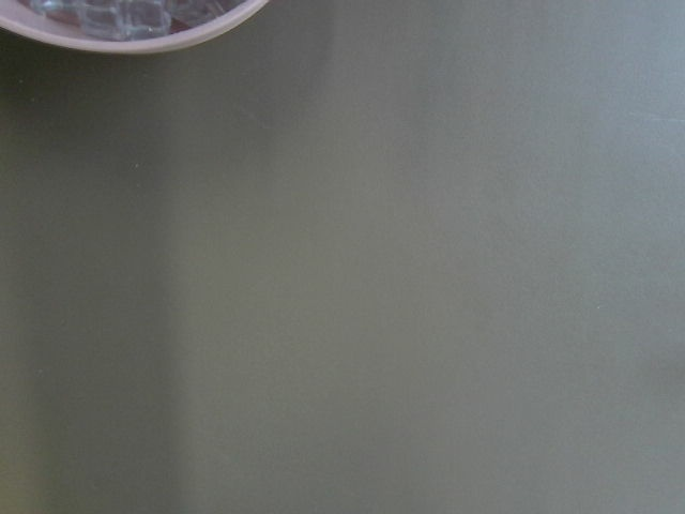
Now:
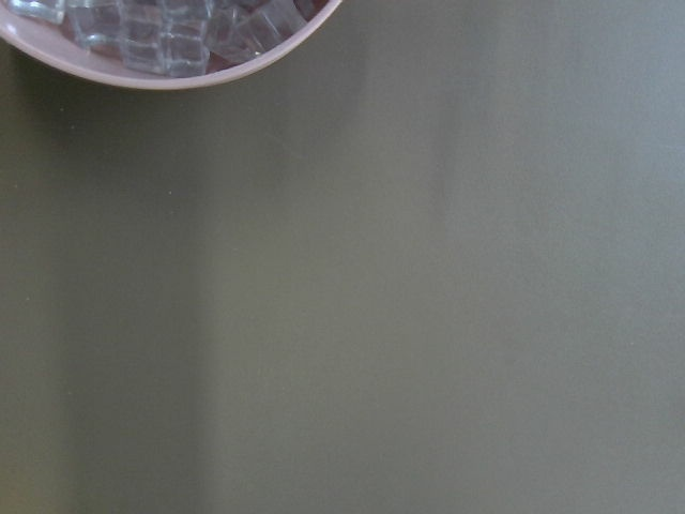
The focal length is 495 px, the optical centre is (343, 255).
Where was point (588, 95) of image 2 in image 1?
[553, 63]
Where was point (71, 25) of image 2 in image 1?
out of view
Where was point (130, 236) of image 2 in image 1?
[96, 210]
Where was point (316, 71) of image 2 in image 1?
[282, 39]
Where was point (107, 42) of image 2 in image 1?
[64, 7]
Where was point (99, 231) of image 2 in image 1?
[64, 206]
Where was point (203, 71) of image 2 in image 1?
[164, 36]
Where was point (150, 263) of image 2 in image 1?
[118, 238]
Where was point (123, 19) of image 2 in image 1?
out of view
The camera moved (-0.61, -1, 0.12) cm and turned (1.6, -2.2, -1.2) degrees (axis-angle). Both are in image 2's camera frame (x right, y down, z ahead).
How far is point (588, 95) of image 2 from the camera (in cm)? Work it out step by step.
In image 1: (553, 63)
Lens distortion: small
Corrected for the turn = (553, 63) rotated by (-1.6, 2.2, 1.2) degrees = (577, 80)
Shift in y = 80 − 95 = -15 px
Pixels from centre = 80 − 255 = -175 px
Depth = (focal length × move down − pixels from centre × move ahead) ÷ shift = (495 × (-1) − (-175) × 0.12) ÷ (-15) = (-495 − (-21)) ÷ (-15) = -474 ÷ (-15) = 31.6 cm
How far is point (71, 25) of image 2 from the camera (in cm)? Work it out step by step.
In image 1: out of view, so can't triangulate
Estimated depth ≈ 23.8 cm
